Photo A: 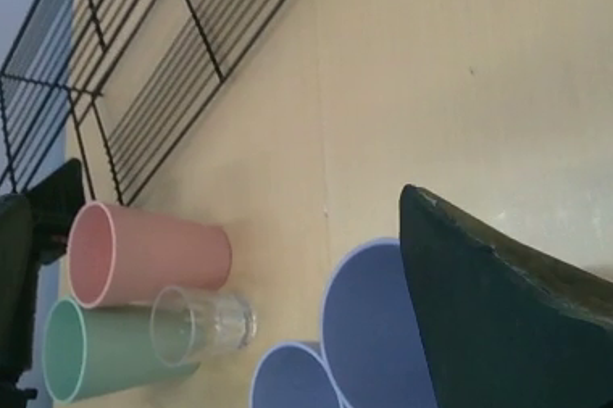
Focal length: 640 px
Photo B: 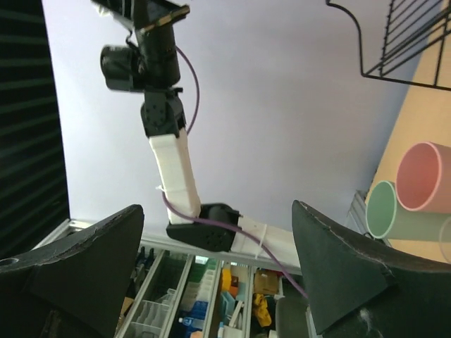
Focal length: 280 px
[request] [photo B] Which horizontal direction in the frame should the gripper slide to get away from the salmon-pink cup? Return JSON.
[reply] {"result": "left"}
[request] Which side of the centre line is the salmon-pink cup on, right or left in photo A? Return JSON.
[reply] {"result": "left"}
